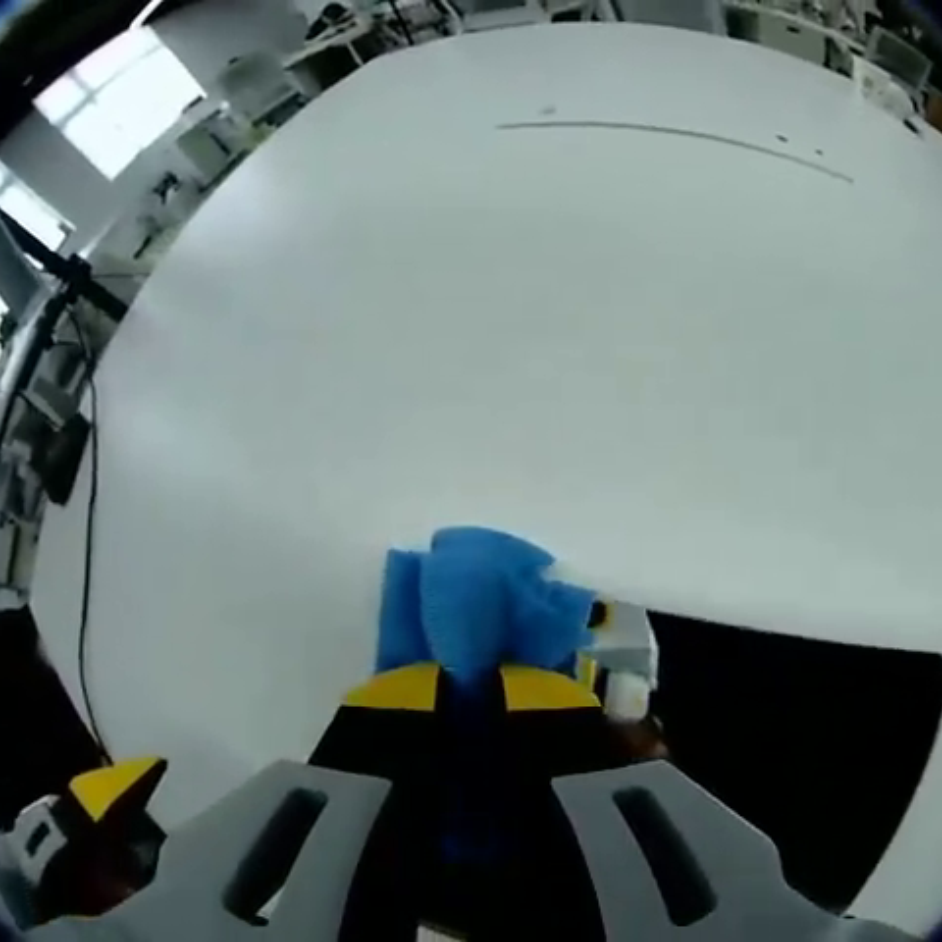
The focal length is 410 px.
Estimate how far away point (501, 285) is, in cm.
18.1
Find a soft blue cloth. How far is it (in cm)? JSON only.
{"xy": [471, 607], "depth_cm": 10.8}
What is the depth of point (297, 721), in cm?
14.6
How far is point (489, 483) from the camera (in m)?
0.15
